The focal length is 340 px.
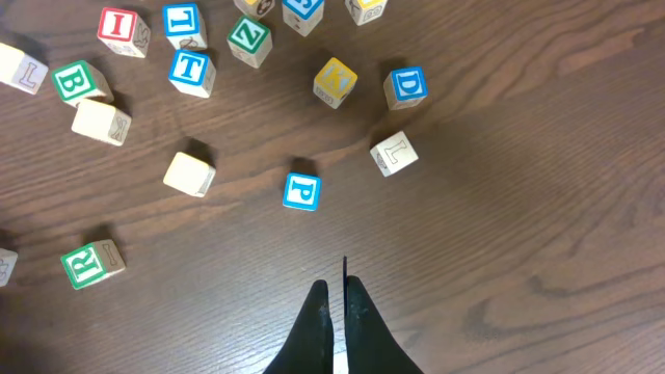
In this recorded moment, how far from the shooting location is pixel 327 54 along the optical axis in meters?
0.35

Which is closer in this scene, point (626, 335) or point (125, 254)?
point (125, 254)

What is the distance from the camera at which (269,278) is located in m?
0.32

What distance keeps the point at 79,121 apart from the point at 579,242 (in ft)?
1.64

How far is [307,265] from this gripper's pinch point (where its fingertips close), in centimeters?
23.6

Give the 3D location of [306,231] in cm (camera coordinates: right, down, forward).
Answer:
(-2.3, 4.4, 32.9)

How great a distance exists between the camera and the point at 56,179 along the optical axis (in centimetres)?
31.1

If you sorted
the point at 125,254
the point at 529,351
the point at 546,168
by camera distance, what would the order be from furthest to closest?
the point at 546,168 → the point at 529,351 → the point at 125,254

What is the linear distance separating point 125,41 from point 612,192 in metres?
0.52

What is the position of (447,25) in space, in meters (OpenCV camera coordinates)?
(0.129, -0.176, 0.368)

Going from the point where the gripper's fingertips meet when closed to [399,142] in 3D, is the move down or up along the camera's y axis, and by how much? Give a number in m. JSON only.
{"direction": "up", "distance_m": 0.075}

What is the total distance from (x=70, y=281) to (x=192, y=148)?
0.16 m

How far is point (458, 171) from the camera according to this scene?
1.152 feet

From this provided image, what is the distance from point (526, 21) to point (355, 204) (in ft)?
0.94

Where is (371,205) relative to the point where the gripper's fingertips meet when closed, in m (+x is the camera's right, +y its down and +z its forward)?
(0.042, -0.015, 0.244)

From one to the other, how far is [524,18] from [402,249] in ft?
0.97

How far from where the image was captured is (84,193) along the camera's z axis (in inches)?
12.30

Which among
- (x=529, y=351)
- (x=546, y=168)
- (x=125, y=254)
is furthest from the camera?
(x=546, y=168)

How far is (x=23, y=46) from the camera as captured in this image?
1.053 feet

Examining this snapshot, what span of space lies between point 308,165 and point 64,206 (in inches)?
9.01

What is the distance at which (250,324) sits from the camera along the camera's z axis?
31.5cm

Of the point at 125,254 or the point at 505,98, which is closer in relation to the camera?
the point at 125,254

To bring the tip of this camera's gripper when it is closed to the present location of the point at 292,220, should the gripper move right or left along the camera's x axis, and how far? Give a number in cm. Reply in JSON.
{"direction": "left", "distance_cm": 3.6}

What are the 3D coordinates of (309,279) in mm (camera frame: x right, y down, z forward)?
(-20, 91, 325)

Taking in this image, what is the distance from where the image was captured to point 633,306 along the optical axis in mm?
353

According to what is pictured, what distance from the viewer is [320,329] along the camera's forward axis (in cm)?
6.7
